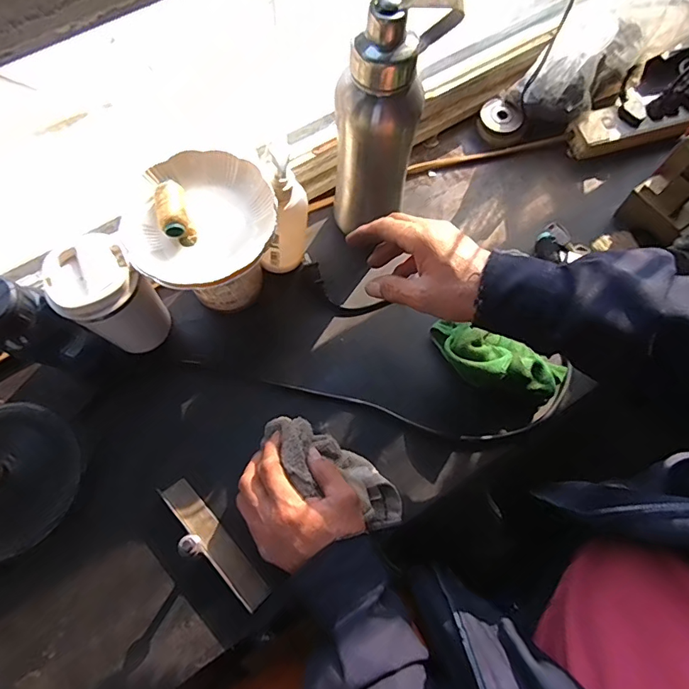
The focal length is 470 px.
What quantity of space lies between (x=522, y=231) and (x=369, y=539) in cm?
41.8

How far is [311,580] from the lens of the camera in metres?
0.42

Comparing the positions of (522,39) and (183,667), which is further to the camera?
(522,39)

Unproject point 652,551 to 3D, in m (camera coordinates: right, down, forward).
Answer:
(0.186, 0.125, 0.288)

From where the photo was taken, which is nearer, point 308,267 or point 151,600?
point 151,600

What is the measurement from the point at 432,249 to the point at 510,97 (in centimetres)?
38.9

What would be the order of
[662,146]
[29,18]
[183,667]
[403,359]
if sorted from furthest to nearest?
[662,146] > [403,359] > [183,667] > [29,18]

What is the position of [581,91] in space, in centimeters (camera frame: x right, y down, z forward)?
(29.3, -31.4, 58.8)

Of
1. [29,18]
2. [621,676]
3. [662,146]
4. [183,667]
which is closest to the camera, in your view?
[621,676]

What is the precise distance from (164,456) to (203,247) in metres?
0.22

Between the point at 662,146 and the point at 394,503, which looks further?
the point at 662,146

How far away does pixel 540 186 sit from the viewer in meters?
0.62

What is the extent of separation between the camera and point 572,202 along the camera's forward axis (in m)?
0.62

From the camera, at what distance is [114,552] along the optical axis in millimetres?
460

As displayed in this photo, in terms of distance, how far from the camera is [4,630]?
1.404ft

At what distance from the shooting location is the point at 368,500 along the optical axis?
0.46m

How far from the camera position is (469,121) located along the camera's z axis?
63.8 centimetres

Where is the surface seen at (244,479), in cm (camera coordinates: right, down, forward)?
(-9.3, 12.6, 44.3)

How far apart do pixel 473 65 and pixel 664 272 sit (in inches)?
16.34

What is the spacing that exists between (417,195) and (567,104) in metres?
0.21

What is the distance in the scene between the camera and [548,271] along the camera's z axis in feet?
1.18

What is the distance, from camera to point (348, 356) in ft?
1.77

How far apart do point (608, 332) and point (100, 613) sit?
500 mm
